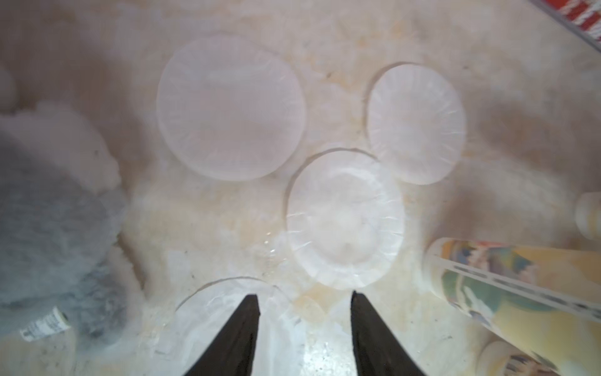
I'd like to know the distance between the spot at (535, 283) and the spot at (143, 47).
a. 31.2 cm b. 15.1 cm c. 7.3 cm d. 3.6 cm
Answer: a.
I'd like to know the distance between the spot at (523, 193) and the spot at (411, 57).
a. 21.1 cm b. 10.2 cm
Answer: a.
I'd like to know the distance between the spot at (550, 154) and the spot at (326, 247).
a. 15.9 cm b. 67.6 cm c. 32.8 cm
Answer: c.
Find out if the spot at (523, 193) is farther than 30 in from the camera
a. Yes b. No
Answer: b.
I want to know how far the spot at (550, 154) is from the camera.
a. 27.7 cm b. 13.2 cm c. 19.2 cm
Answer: a.
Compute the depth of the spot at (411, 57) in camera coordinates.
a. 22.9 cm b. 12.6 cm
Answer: a.
